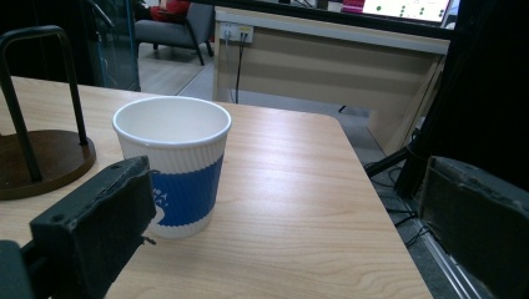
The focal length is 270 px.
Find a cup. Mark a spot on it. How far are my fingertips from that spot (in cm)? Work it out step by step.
Where the fingertips would meet: pixel (285, 165), depth ≈ 11.2 cm
Cup: pixel (171, 128), depth ≈ 22.4 cm
Forward = object depth - fingertip depth = 22.4 - 11.2 = 11.2 cm
Right of the fingertips ≈ -8.5 cm
Down from the fingertips ≈ -2.3 cm
Straight-line distance = sqrt(forward^2 + right^2 + down^2) = sqrt(11.2^2 + (-8.5)^2 + (-2.3)^2) = 14.2 cm
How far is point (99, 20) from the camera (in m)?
1.429
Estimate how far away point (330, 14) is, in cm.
100.8
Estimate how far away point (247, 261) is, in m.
0.203
